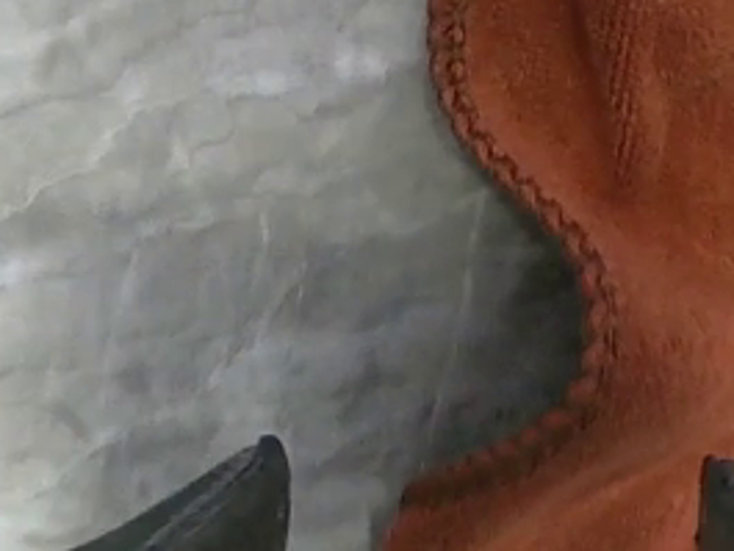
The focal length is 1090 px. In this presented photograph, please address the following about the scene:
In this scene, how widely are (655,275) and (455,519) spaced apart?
49 millimetres

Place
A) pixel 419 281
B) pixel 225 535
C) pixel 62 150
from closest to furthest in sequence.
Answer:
pixel 225 535
pixel 62 150
pixel 419 281

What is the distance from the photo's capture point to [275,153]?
15.1 centimetres

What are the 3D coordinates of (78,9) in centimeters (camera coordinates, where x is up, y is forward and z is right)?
(3.2, 13.9, -3.4)

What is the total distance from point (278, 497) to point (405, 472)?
3.5 cm

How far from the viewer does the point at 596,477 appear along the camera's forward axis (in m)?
0.164

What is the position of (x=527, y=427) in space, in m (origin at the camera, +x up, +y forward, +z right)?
(-0.023, 0.164, 0.025)

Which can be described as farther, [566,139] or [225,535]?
[566,139]

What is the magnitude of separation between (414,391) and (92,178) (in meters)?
0.057

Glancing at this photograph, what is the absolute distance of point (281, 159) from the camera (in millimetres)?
152

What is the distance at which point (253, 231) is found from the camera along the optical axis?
154 millimetres

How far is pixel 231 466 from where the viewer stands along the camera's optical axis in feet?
0.451

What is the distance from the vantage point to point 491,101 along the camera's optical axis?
0.155 m

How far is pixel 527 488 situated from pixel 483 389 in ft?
0.061

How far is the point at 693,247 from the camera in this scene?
0.168 m

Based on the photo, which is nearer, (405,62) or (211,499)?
(211,499)

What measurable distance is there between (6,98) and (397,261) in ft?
0.183

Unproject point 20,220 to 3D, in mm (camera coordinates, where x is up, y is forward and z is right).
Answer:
(7, 145, -43)

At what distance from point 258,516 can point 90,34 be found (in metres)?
0.062

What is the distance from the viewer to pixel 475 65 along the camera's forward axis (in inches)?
6.03

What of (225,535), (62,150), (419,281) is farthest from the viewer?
(419,281)

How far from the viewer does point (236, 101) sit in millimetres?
147
